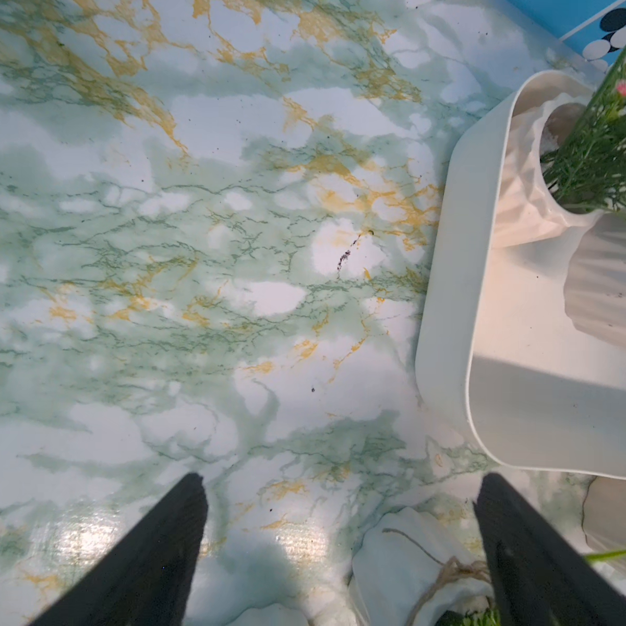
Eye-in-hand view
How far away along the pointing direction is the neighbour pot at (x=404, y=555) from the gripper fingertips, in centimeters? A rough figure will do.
7

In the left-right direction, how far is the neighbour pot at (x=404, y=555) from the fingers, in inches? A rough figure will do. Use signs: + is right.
2

